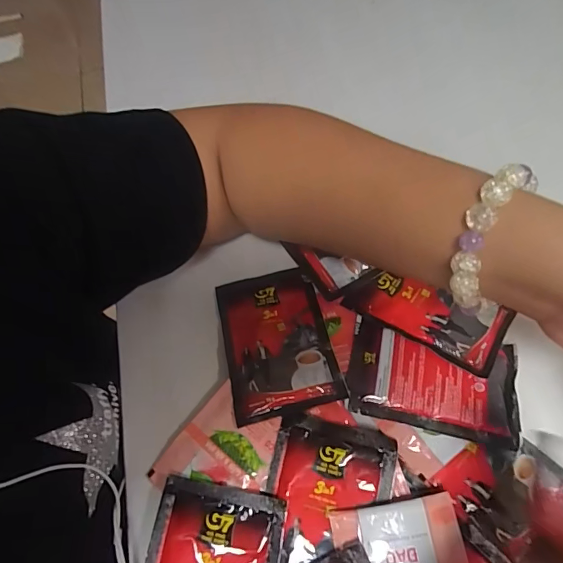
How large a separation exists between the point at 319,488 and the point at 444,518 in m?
0.066

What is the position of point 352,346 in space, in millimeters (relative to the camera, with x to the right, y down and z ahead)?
(46, 43, 263)

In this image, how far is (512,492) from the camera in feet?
0.724

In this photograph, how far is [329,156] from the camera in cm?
22.2

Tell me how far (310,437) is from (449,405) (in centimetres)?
8.5

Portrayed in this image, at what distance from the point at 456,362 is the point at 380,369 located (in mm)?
47

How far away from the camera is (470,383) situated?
0.243 meters

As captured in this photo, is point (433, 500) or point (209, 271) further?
point (209, 271)

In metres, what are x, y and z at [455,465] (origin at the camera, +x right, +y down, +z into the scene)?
(0.098, 0.104, 0.228)

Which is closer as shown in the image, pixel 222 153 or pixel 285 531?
pixel 285 531

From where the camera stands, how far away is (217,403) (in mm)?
248

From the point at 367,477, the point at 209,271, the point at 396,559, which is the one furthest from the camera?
the point at 209,271

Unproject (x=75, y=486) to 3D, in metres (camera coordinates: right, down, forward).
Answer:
(-0.104, 0.104, 0.205)

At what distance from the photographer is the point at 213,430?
23.9 centimetres

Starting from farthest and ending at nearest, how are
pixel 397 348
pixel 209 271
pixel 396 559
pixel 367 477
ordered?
pixel 209 271 → pixel 397 348 → pixel 367 477 → pixel 396 559

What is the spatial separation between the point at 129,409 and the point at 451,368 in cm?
20.1

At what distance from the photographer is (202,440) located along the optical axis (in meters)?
0.237

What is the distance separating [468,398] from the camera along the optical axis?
240 mm

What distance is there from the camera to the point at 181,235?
27.6 cm

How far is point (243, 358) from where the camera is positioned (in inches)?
10.08

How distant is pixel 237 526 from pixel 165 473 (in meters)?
0.051

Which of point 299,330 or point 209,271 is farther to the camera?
point 209,271

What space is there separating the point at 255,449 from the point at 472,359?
0.465 feet
